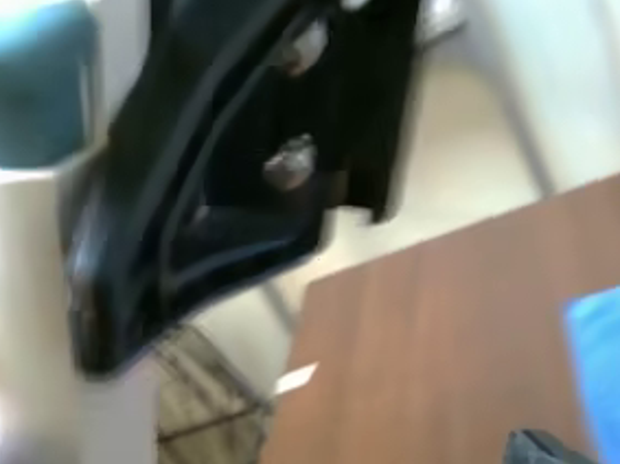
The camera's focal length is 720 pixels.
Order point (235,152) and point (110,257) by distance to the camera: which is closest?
Point (110,257).
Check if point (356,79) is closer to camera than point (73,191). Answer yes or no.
No.
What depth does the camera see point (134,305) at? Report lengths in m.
0.082 meters.
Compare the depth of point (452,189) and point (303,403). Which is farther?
Point (452,189).
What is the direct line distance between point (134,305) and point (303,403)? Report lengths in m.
0.690 meters.
